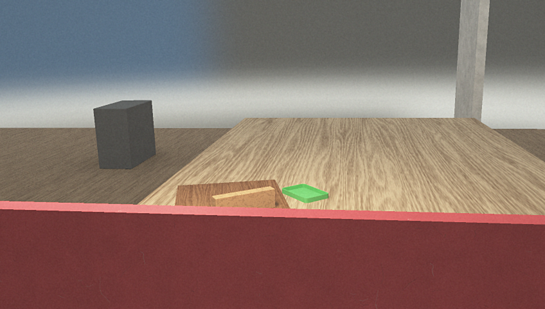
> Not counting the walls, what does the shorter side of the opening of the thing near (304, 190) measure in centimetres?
roughly 5.7 cm
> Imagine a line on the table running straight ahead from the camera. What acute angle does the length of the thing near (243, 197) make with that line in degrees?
roughly 64 deg
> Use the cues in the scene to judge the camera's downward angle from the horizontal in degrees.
roughly 13 deg
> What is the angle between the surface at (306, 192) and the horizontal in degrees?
roughly 2 deg
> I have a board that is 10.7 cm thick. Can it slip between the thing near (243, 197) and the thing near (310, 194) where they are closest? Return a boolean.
false
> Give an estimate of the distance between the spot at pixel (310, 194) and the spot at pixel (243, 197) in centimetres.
roughly 17.2 cm
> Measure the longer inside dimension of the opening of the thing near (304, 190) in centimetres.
roughly 8.7 cm
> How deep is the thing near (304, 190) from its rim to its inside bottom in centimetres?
roughly 0.8 cm
